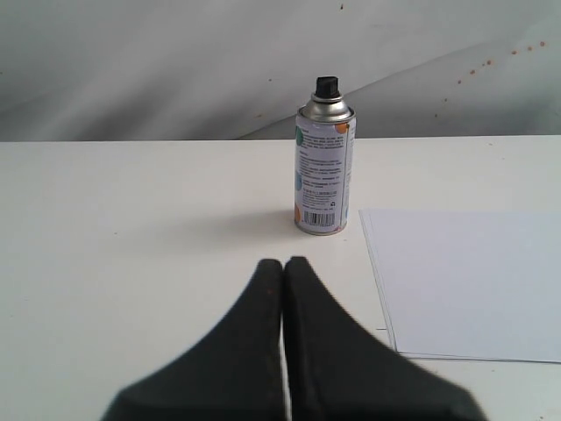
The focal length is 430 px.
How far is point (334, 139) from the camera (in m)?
0.420
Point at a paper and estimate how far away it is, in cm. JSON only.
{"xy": [473, 281], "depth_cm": 40.1}
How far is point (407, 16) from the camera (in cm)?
70.1
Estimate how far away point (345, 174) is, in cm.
44.5
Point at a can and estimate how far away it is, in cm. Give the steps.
Pixel: (323, 167)
Opposite edges: (323, 235), (327, 76)
Apparent size = sqrt((327 - 323)**2 + (235 - 76)**2) = 159 px
True size ~ 16.5 cm
Depth = focal length * true size / apparent size = 430 * 16.5 / 159 = 44.6 cm
